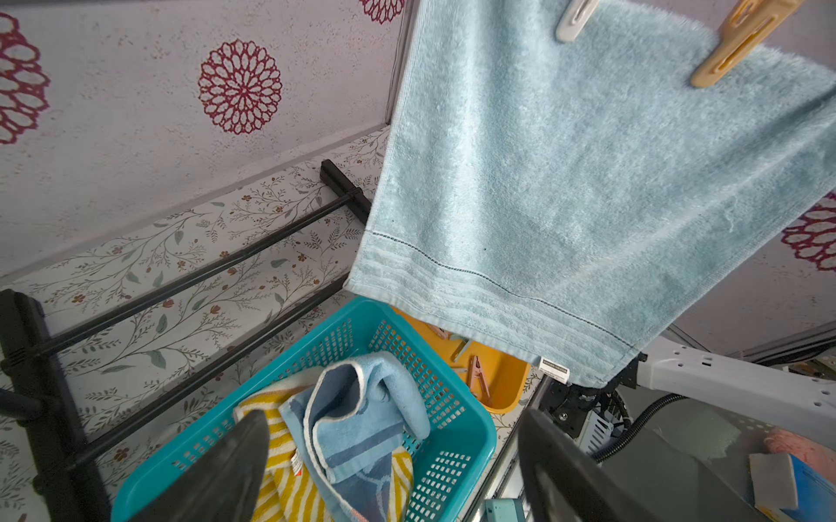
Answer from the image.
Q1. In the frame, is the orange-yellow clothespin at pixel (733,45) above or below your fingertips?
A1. Above.

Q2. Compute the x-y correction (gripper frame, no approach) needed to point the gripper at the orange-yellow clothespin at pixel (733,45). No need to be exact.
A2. Right by 18 cm, then up by 11 cm.

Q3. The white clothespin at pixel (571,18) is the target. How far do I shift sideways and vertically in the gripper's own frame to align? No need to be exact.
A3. Right by 10 cm, then up by 13 cm.

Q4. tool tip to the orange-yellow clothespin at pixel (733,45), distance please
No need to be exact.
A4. Around 25 cm.

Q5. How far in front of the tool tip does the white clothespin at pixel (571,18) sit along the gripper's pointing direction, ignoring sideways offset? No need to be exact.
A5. Around 15 cm.

